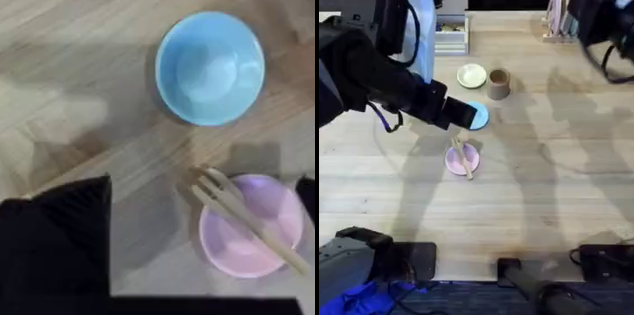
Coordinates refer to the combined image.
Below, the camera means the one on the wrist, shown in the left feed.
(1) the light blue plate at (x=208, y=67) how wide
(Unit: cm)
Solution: 8.0 centimetres
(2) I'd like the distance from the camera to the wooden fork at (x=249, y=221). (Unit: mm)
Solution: 303 millimetres
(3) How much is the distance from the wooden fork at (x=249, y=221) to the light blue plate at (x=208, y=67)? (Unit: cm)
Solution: 11.7 centimetres
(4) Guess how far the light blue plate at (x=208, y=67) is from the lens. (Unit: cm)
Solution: 29.7 centimetres
